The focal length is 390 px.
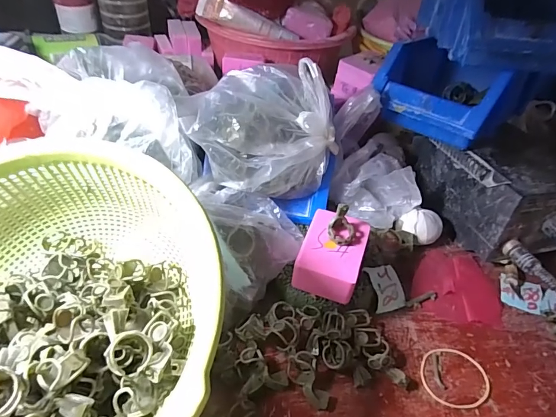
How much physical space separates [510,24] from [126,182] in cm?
31.6

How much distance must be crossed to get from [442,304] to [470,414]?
0.093m

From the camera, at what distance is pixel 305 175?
352mm

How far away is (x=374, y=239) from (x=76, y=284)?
0.858 ft

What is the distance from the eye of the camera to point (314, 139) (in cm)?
33.9

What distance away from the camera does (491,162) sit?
14.54 inches

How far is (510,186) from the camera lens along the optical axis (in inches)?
13.29

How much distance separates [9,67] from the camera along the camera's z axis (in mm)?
310

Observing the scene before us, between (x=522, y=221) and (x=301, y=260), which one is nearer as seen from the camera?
(x=301, y=260)

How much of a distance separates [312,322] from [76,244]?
18.5 cm

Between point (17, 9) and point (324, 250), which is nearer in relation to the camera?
point (324, 250)

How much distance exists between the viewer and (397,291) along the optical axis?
1.115 feet

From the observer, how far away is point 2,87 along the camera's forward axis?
0.312m

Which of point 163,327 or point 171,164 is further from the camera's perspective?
point 171,164

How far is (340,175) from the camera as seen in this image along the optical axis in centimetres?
41.1

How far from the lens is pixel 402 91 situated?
1.290 feet

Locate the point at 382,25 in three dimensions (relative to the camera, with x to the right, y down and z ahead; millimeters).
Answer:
(154, -269, 564)

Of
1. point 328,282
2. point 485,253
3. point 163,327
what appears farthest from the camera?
point 485,253

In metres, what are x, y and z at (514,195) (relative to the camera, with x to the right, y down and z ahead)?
(0.204, -0.011, 0.331)

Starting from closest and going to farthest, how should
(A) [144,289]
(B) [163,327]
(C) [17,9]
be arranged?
(B) [163,327] < (A) [144,289] < (C) [17,9]

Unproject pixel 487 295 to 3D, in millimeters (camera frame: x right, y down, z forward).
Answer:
(193, 80, 355)

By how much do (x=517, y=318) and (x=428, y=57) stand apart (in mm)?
298

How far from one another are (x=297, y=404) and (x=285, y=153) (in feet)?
0.644
